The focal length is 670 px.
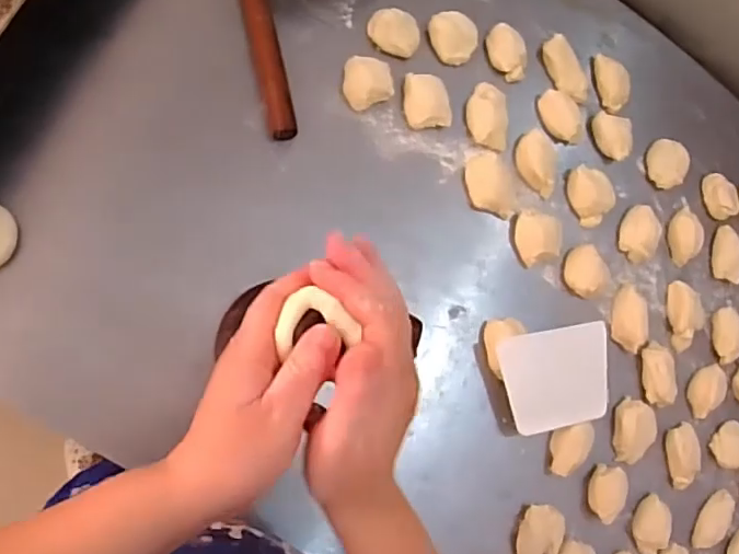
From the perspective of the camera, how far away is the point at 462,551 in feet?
2.04

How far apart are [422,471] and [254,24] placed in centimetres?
47.2

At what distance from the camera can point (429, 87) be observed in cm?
67.0

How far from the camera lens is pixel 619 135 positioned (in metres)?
0.71

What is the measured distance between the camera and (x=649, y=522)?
25.50 inches

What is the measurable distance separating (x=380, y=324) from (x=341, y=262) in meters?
0.04

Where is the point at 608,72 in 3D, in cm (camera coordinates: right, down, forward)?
(29.5, -24.8, 74.8)

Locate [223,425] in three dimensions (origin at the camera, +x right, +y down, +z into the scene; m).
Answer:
(-0.073, 0.074, 0.324)

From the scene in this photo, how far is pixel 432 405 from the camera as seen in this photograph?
64.3 centimetres

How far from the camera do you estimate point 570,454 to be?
2.083ft

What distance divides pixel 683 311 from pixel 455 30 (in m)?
0.39

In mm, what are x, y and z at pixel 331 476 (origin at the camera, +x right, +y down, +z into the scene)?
(-18, 101, 332)

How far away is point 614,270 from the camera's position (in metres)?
0.72

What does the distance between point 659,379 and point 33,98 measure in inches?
28.02

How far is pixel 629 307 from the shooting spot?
0.68 m

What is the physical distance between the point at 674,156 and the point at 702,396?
0.27 m

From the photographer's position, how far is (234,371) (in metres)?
0.34
